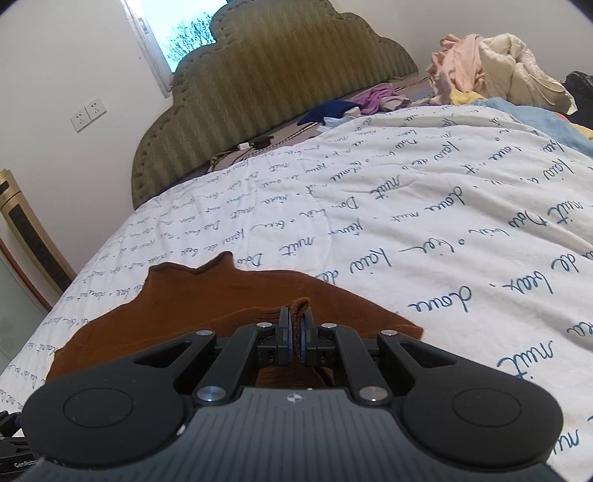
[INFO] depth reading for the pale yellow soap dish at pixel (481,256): not in view
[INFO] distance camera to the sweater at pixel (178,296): 30 cm
